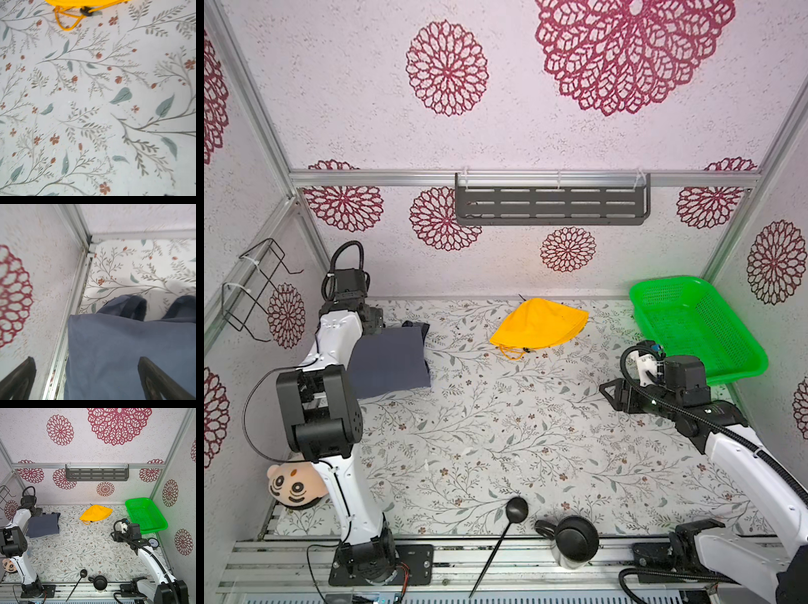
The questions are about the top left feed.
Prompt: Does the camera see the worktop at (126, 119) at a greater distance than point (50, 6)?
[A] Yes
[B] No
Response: B

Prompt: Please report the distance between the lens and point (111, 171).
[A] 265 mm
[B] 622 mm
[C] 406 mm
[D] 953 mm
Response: A

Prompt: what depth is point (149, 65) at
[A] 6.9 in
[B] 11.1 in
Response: B

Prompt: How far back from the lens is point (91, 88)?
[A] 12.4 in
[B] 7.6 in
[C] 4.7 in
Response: A

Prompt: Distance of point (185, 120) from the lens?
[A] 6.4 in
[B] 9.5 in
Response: B

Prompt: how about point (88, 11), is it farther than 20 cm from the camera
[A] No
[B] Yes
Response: B

